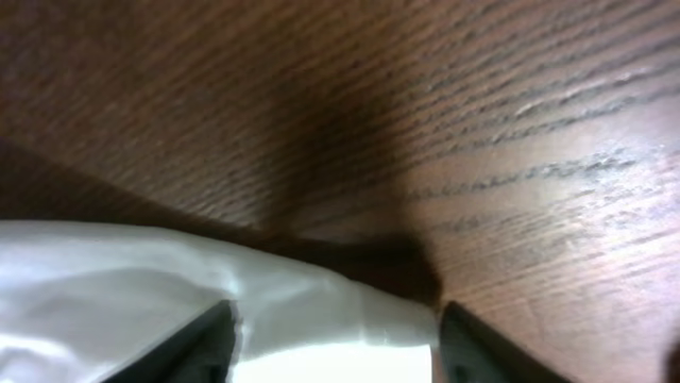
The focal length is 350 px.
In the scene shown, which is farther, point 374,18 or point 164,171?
point 164,171

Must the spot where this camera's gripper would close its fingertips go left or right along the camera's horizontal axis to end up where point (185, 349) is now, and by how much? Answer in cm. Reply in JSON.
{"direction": "left", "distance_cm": 2.9}

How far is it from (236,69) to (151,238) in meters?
0.05

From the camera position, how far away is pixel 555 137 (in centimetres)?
7.6

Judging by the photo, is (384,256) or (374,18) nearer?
(374,18)

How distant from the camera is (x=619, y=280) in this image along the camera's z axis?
0.09 meters

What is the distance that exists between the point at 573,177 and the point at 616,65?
2.5 cm

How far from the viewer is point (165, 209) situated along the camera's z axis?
0.10 metres

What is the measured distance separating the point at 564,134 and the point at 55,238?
0.14 metres

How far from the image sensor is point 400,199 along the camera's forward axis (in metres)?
0.09

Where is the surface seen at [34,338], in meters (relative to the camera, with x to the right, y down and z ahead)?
(-0.100, 0.049, 0.114)

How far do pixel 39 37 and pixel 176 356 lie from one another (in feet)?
0.26

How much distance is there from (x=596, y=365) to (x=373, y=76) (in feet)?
0.36

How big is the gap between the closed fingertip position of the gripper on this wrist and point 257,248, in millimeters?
30

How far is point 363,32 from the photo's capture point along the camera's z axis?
0.07 m

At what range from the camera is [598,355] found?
10.3 centimetres

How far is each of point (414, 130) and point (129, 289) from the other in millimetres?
94

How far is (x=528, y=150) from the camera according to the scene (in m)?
0.08

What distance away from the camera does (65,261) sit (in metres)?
0.10

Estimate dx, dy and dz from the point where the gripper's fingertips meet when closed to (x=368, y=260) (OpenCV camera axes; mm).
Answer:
(9, -15, 3)

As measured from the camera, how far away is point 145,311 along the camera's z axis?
10.5 centimetres

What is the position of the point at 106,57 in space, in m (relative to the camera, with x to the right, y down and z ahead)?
(-0.054, -0.031, 0.080)

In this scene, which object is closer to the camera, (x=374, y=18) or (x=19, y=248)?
(x=374, y=18)

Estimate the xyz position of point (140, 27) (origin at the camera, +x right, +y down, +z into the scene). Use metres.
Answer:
(-0.044, -0.036, 0.076)
